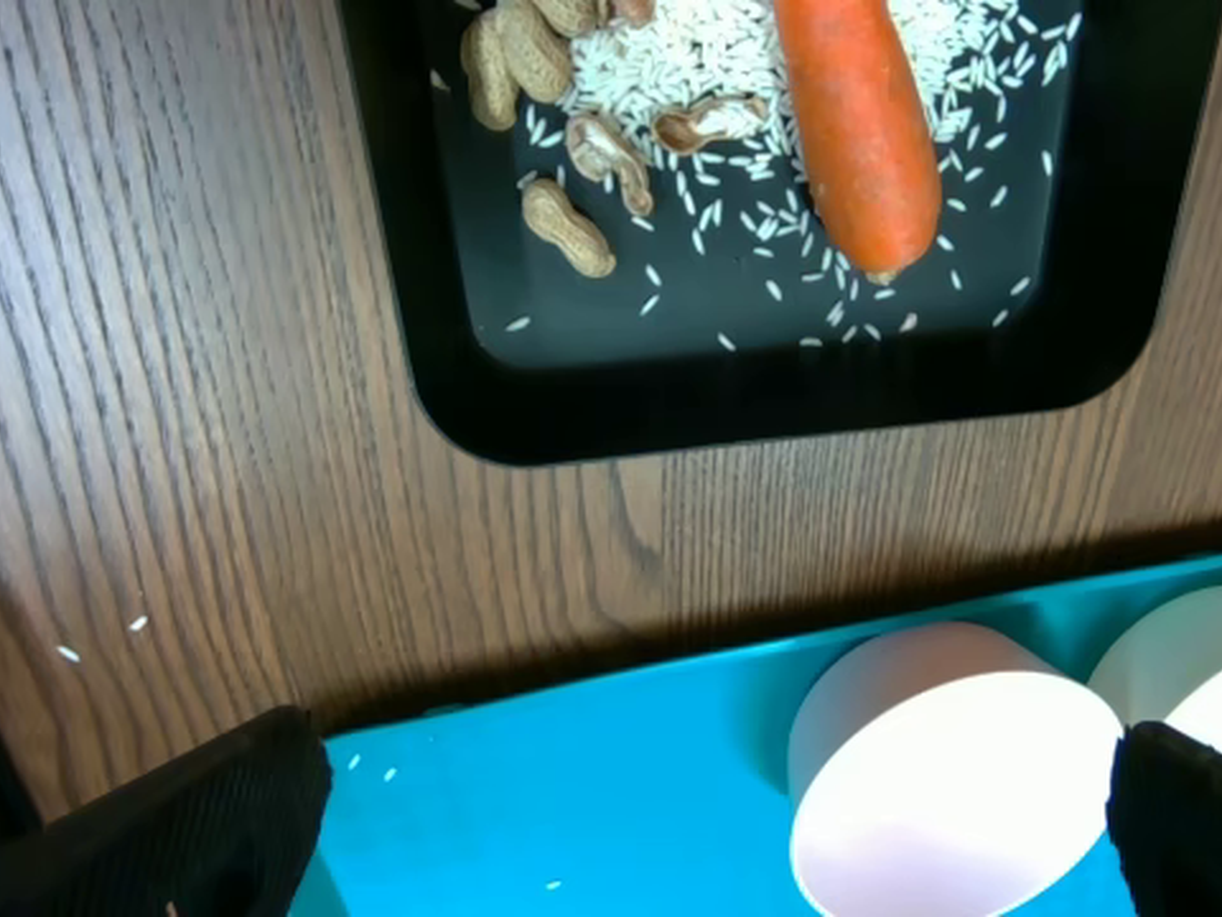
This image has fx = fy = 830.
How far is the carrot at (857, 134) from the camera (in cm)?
19.3
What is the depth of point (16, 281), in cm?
19.5
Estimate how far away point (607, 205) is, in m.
0.210
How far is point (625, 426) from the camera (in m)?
0.214
